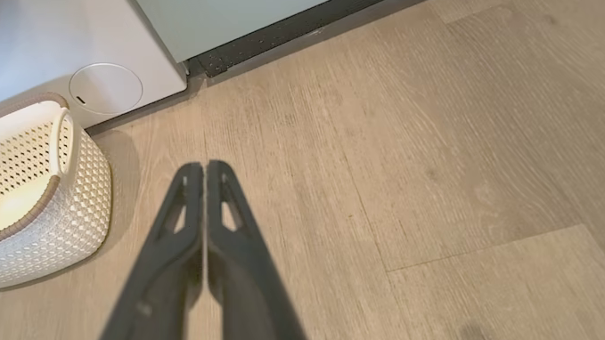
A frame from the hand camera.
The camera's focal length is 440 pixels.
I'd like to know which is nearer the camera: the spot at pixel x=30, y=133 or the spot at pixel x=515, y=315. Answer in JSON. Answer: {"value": "spot at pixel x=515, y=315"}
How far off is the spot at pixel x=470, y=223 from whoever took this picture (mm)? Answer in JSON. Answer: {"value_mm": 492}
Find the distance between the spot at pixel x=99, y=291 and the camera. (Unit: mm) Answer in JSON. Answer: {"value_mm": 554}
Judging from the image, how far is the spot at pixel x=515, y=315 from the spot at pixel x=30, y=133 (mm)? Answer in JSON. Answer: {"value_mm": 655}
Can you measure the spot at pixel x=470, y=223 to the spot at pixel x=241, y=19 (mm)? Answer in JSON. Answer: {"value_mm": 373}
